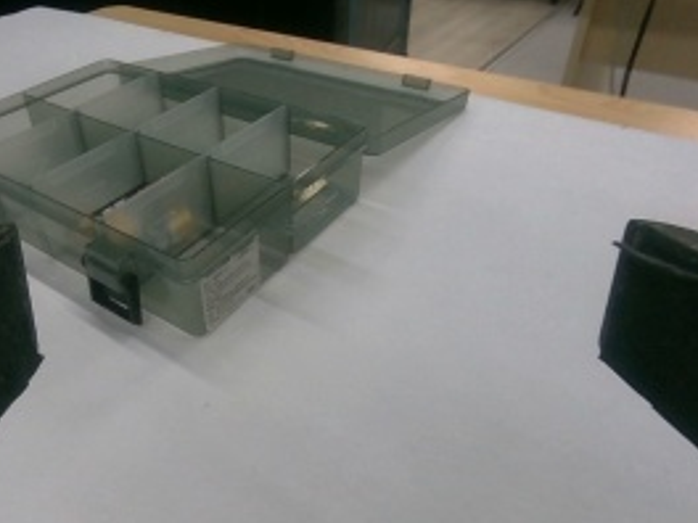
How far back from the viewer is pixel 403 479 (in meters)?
0.183

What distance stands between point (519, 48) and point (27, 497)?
278.0 cm

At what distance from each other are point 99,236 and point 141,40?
374 millimetres

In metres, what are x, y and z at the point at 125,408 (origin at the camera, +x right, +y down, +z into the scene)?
(-0.079, 0.052, 0.197)

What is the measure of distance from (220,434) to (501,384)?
0.101m

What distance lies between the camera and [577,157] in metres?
0.347

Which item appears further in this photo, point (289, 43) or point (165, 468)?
point (289, 43)

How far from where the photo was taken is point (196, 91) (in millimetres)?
333

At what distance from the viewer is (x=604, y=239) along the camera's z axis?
0.285 m

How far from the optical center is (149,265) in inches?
8.22

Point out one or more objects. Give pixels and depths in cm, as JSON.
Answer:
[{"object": "box", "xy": [152, 188], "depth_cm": 23.5}]

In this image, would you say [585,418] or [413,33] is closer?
[585,418]

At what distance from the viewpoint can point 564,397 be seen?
0.690 ft

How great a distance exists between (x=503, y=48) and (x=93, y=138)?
261.5cm

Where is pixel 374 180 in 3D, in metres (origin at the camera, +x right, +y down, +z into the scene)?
(0.013, -0.045, 0.325)

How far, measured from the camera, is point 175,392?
8.02 inches

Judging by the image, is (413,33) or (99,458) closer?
(99,458)

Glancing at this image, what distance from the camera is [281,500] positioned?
174 millimetres
